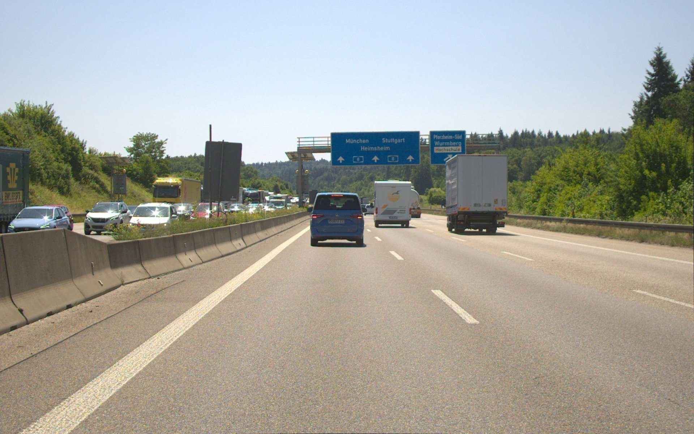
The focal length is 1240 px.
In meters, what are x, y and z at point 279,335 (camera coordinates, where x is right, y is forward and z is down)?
(-0.76, 14.37, 1.41)

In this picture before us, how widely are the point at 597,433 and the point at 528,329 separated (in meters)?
6.87

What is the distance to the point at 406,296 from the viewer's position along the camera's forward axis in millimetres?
20200

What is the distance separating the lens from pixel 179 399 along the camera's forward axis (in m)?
9.75

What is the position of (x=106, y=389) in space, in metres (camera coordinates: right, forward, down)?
(-1.96, 10.18, 1.44)

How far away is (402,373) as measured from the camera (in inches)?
442

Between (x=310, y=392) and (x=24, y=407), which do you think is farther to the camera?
(x=310, y=392)

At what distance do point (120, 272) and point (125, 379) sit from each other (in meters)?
11.4

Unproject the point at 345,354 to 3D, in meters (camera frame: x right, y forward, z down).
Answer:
(0.00, 12.62, 1.43)

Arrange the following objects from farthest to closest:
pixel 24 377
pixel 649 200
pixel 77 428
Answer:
1. pixel 649 200
2. pixel 24 377
3. pixel 77 428

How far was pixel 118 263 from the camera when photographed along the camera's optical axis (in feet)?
72.9

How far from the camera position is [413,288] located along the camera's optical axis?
22320mm

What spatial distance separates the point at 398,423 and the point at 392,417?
0.22 metres

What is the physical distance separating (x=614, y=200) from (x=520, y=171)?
806 inches

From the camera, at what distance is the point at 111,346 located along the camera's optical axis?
13237 mm

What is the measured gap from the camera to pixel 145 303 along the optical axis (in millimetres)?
18837

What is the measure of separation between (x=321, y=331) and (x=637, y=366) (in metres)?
4.39

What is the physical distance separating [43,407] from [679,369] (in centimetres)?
594

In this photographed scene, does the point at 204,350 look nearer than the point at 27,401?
No

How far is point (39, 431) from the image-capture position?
27.1ft

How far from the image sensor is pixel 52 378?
35.5 ft

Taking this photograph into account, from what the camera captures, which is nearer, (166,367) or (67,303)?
(166,367)

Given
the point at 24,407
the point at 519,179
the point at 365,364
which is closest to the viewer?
the point at 24,407
